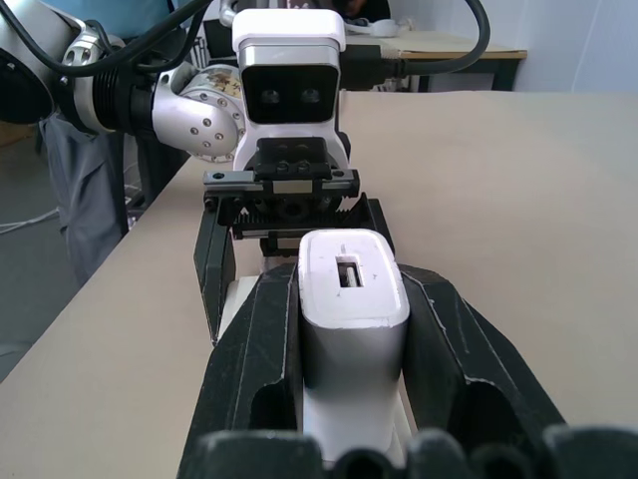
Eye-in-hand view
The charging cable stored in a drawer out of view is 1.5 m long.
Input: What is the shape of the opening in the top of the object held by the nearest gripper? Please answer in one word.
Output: Rectangular
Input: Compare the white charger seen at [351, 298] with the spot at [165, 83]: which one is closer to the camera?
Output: The white charger seen at [351, 298].
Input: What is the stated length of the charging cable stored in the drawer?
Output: It is 1.5 m.
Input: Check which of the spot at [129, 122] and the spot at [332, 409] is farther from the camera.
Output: The spot at [129, 122].
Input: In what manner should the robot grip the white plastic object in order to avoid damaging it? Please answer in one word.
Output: Gently
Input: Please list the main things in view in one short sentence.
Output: A white charger, black gripper jaws, a second robot arm, a pale tabletop and a person's legs are in view.
